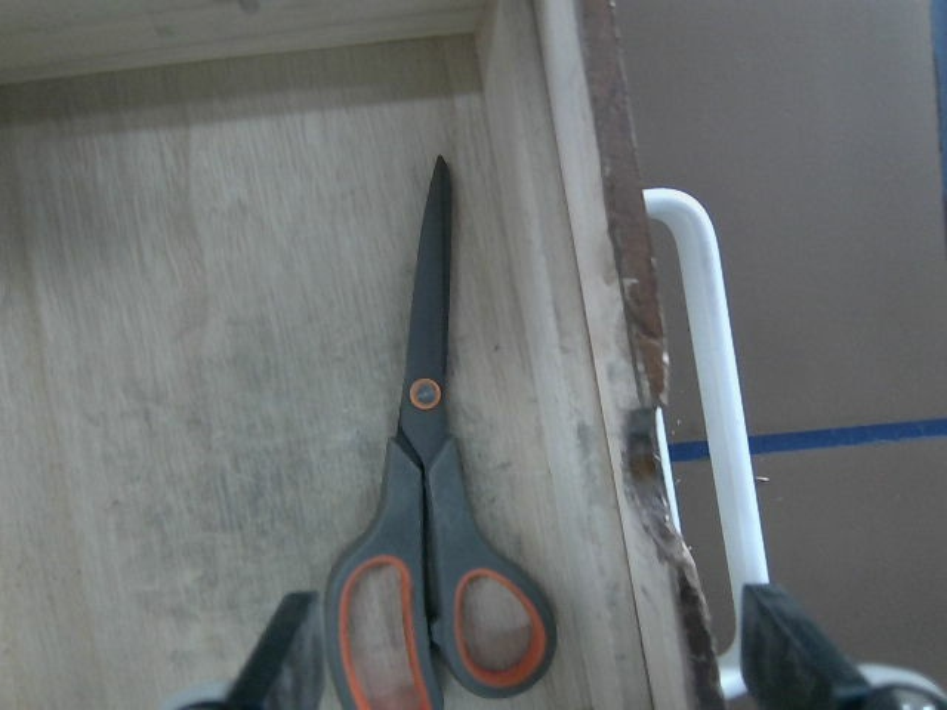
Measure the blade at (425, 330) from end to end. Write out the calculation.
Actual size ≈ 9.1 cm
Edges: (422, 462), (429, 187)
Size in pixels = √((429 - 422)² + (462 - 187)²) = 275 px
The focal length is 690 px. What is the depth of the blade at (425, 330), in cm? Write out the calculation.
Depth = focal length × actual size / size in pixels = 690 × 9.1 / 275 = 22.8 cm
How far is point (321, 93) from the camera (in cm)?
22.4
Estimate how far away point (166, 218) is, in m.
0.219
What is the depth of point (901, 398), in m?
0.366
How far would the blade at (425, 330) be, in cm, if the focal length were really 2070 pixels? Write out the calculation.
Depth = focal length × actual size / size in pixels = 2070 × 9.1 / 275 = 68.5 cm
